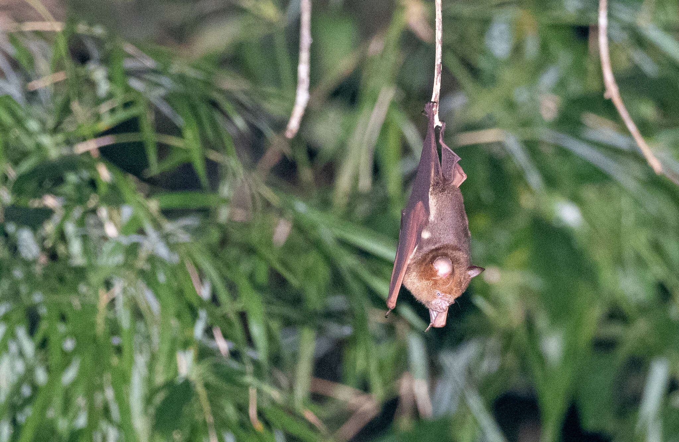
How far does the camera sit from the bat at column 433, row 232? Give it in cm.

52.2 centimetres

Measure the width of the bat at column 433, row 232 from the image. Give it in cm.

5.3 centimetres

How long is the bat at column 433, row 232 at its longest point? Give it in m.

0.165 metres

